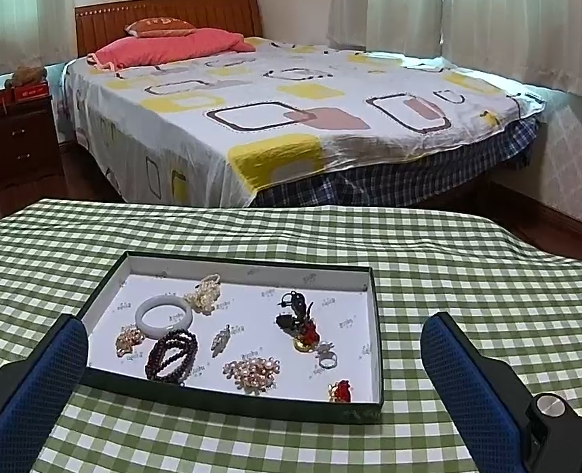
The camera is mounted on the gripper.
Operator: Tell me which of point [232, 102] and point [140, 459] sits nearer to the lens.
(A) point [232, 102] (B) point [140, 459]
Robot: B
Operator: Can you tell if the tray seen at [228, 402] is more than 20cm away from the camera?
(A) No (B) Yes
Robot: B
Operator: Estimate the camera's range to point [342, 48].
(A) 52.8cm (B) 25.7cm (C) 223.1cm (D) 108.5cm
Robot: C
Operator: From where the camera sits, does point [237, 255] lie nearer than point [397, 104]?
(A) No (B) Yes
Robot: B
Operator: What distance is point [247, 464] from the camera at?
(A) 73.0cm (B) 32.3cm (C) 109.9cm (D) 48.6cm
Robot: B
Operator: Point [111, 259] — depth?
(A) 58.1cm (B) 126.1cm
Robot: A
